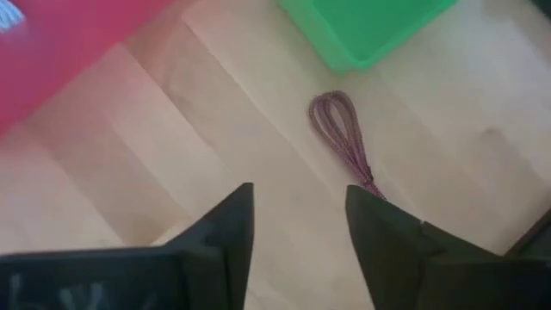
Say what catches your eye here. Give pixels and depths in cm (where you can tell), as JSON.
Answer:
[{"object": "green tray", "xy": [366, 27], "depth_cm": 22.0}, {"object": "reddish coiled cable", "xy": [343, 139]}]

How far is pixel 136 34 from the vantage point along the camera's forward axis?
0.215 meters

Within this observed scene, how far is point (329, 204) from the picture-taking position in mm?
214

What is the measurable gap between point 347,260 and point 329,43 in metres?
0.157

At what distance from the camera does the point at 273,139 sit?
0.215m

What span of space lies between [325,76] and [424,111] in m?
0.086

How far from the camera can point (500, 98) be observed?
231 mm

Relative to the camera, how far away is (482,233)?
0.221 meters

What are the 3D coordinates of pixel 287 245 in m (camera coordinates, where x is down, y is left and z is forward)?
(0.069, -0.009, 0.210)

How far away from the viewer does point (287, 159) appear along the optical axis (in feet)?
0.704

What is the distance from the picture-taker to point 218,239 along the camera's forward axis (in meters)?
0.067

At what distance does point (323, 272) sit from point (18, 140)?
0.801 ft

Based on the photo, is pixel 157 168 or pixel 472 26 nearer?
pixel 157 168

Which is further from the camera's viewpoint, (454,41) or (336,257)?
(454,41)

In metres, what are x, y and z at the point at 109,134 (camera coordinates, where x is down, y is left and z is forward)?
(-0.014, 0.123, 0.207)

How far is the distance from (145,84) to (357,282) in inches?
8.65

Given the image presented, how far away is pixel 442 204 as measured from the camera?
221mm
